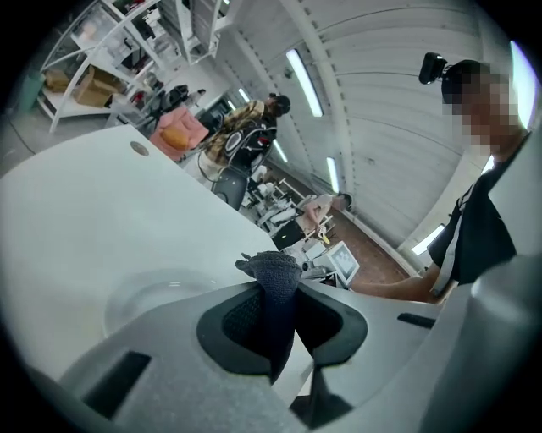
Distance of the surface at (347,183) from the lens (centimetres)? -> I'd say 343.1 centimetres.
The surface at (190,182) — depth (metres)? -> Looks like 0.380 metres.
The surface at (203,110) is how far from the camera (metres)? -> The camera is 4.930 metres from the surface at (203,110).
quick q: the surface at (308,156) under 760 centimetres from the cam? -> yes
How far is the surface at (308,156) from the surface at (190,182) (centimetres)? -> Close to 517.2 centimetres.
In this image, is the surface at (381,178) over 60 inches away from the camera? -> yes
